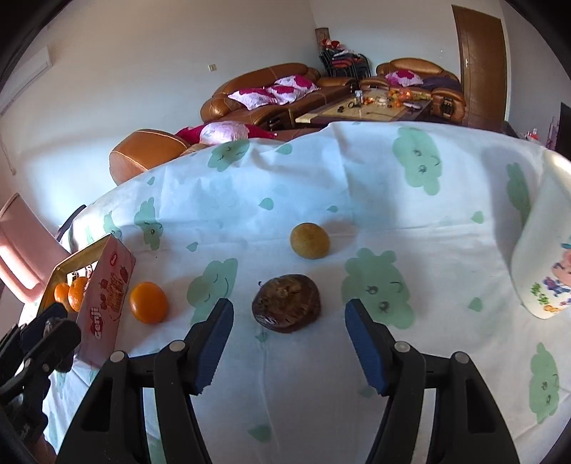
Is it wrong to say the orange at [147, 298] isn't to the left of the small tan-brown round fruit at [308, 239]?
Options: yes | no
Answer: yes
If the orange at [147, 298] is tapped gently on its right side as the camera sees it, so it shifts a bit, are the small tan-brown round fruit at [308, 239] and the orange at [147, 298] closer together or further apart afterwards?
Options: further apart | closer together
Answer: further apart
